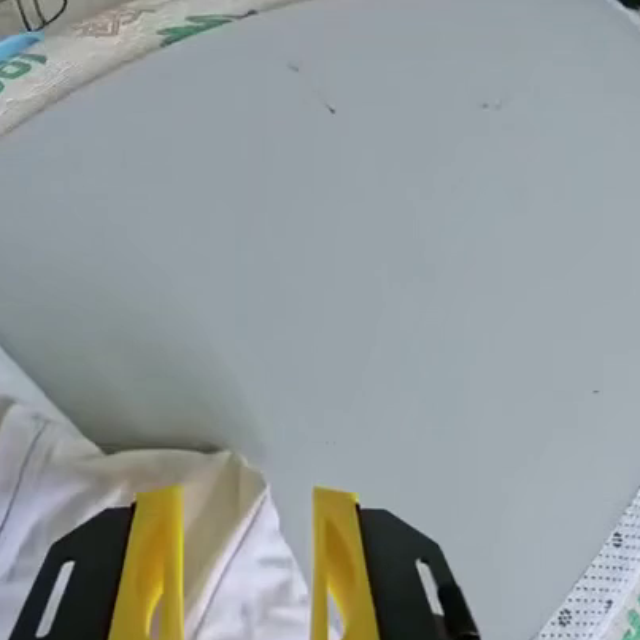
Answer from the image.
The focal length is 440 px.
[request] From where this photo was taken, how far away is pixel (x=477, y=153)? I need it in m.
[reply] Roughly 0.324 meters from the viewpoint.
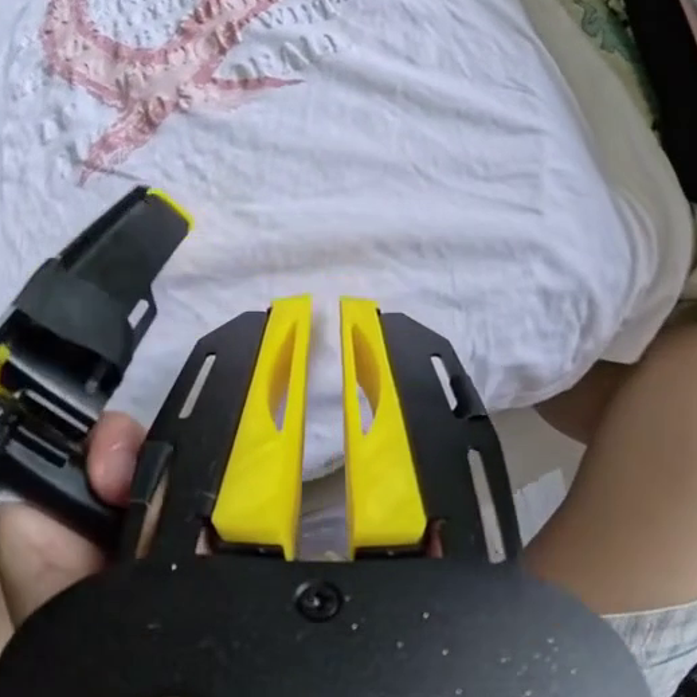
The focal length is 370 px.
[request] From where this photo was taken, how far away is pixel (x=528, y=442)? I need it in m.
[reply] Roughly 0.771 meters from the viewpoint.
